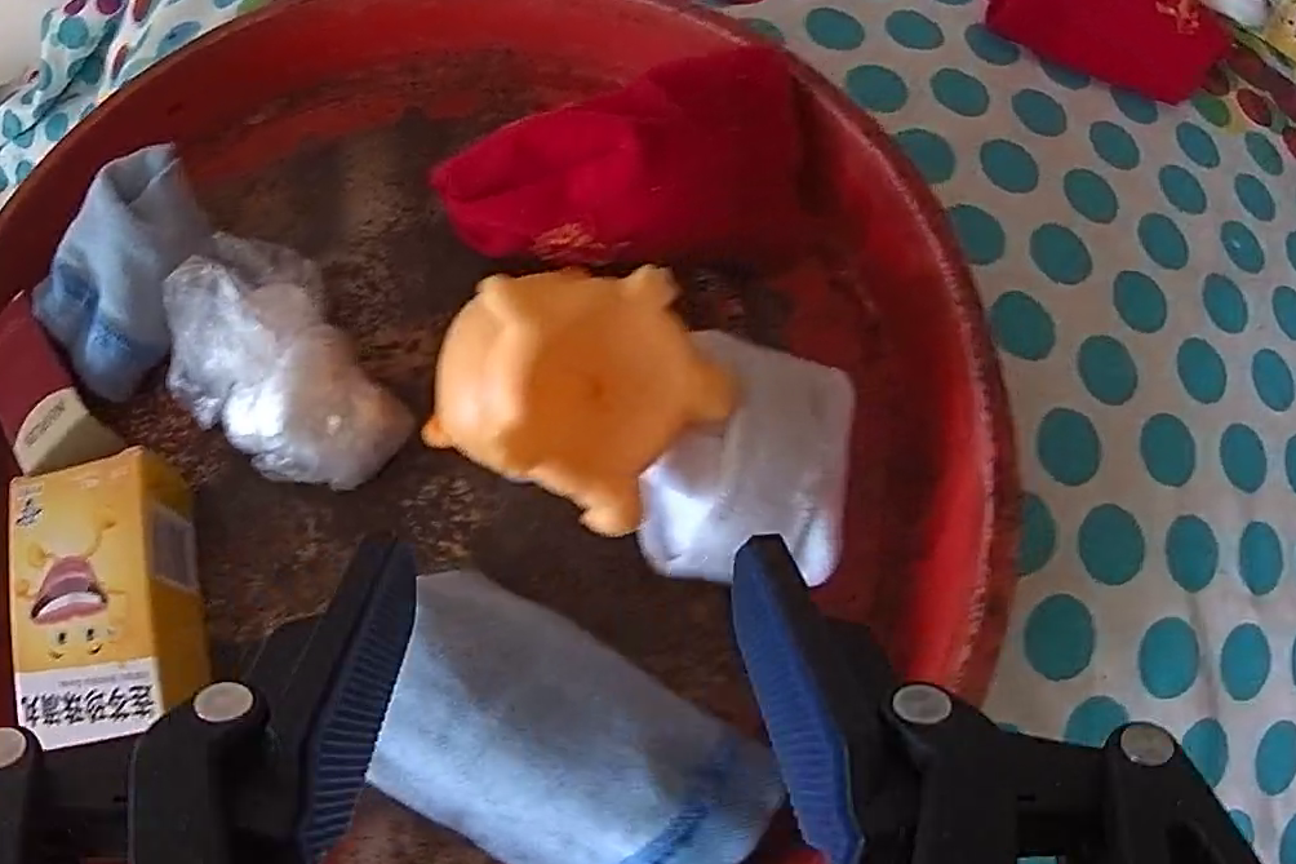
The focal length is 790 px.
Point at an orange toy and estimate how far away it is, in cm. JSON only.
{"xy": [566, 380], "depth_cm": 15.1}
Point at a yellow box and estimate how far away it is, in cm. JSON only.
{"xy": [106, 602], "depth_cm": 17.0}
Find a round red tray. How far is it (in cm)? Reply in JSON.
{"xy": [307, 118], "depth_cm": 27.6}
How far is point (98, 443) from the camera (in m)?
0.204
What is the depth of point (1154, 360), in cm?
20.8
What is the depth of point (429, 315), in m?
0.235
